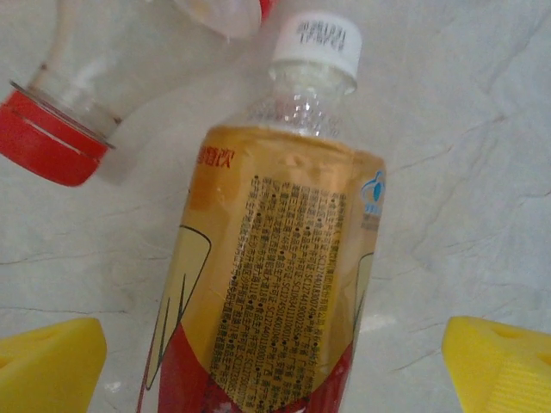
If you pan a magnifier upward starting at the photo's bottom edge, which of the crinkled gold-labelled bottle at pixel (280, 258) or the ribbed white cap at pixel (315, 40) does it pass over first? the crinkled gold-labelled bottle
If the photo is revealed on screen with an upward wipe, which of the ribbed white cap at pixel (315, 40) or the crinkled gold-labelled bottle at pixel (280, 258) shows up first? the crinkled gold-labelled bottle
